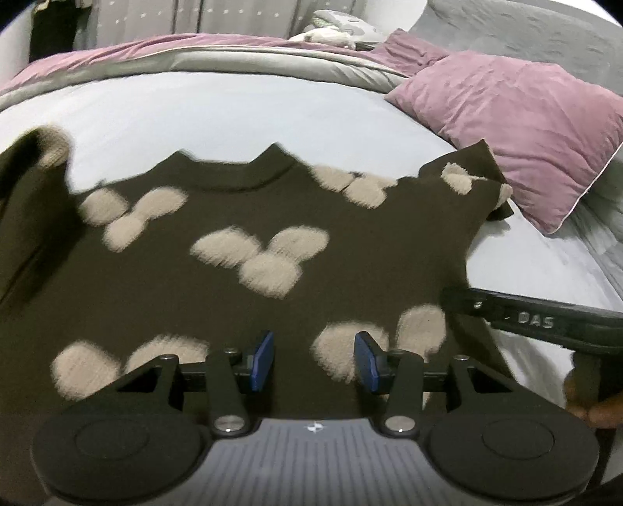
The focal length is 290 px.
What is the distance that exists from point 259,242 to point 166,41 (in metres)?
0.96

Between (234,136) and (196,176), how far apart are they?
0.16 metres

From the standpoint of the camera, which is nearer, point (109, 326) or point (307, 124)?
point (109, 326)

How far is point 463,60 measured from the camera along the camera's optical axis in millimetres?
568

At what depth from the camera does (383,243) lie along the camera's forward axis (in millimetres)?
242

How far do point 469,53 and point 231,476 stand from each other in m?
0.97

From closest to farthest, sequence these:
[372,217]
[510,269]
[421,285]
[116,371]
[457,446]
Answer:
[457,446] < [116,371] < [421,285] < [372,217] < [510,269]

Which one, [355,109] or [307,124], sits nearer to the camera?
[307,124]

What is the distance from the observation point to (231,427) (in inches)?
2.31

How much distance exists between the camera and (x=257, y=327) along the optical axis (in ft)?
0.57

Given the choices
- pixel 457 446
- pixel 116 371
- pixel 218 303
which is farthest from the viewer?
pixel 218 303

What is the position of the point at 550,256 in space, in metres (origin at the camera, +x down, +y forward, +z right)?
(-0.021, 0.358, 0.387)

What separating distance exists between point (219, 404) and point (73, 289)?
17.5 cm

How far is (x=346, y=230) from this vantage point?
0.25 metres

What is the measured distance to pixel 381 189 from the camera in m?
0.30

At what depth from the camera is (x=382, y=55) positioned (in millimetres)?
1062

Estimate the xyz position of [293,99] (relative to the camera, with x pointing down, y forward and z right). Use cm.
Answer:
(-37.7, 56.5, -4.6)

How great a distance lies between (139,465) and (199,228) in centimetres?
20.3

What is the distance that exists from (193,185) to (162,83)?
561mm

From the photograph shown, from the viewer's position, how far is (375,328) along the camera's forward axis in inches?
7.46

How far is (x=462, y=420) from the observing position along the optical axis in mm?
56

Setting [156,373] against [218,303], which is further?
[218,303]

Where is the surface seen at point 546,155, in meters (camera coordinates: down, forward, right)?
(-0.209, 0.371, 0.425)
